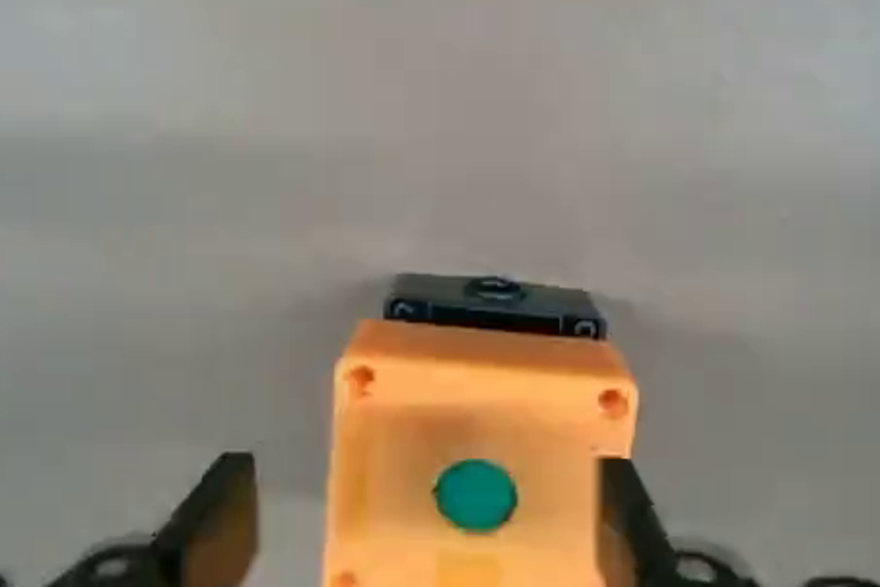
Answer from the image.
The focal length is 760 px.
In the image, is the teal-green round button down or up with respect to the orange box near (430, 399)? Down.
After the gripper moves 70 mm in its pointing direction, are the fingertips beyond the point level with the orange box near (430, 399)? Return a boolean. True
